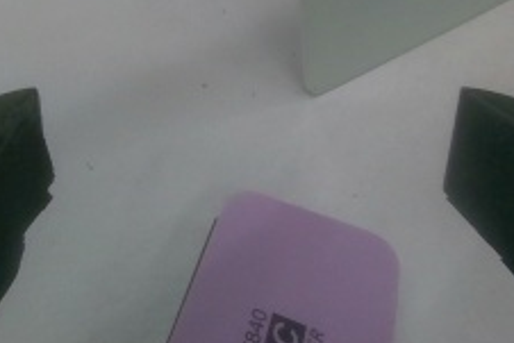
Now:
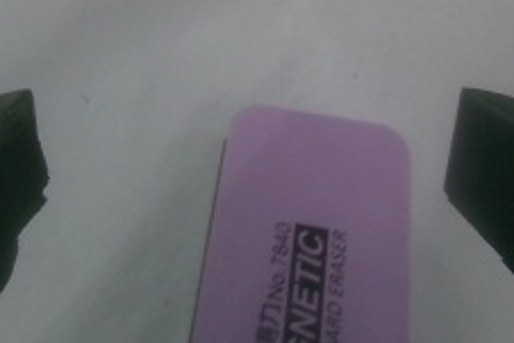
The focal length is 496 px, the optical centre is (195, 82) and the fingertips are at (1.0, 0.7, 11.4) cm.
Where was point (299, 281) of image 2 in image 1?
out of view
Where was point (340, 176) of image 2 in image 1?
[325, 274]
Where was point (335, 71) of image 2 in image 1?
[335, 188]
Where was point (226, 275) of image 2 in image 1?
out of view
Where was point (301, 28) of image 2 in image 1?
[307, 143]
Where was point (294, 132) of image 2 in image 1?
[285, 223]
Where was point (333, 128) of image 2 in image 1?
[324, 226]
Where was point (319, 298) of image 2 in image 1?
out of view
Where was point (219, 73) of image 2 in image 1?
[221, 169]
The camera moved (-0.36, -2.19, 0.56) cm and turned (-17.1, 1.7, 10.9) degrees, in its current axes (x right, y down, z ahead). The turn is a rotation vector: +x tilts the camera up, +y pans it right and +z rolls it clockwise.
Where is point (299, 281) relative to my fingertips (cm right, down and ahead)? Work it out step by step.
Same point in image 1: out of view, so can't triangulate
Estimated depth ≈ 12.1 cm
Right of the camera = (x - centre x) × depth / focal length = (299 - 195) × 12.1 / 496 = 2.5 cm
Down from the camera = (y - centre y) × depth / focal length = (281 - 82) × 12.1 / 496 = 4.9 cm
Offset = (right, down, depth) - fingertips = (2.5, 4.9, 12.1) - (1.0, 0.7, 11.4) = (1.5, 4.2, 0.7) cm
Is that point where the fingertips would close? no
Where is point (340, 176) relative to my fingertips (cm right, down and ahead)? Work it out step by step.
Same point in image 1: (325, 274)
Lens distortion: small
Without the rotation = (325, 274) rotated by (17.1, -1.7, -10.9) degrees = (320, 93)
Disparity in y = 93 - 176 = -83 px
Pixels from centre = 93 - 82 = 11 px
Depth = (focal length × move down - pixels from centre × move ahead) / disparity = (496 × (-2.19) - 11 × 0.56) / (-83) = (-1086.24 - 6.16) / (-83) = -1092.4 / (-83) = 13.2 cm
Right of the camera = (x - centre x) × depth / focal length = (340 - 195) × 13.2 / 496 = 3.9 cm
Down from the camera = (y - centre y) × depth / focal length = (176 - 82) × 13.2 / 496 = 2.5 cm
Offset = (right, down, depth) - fingertips = (3.9, 2.5, 13.2) - (1.0, 0.7, 11.4) = (2.9, 1.8, 1.8) cm
Is that point where the fingertips would close? no
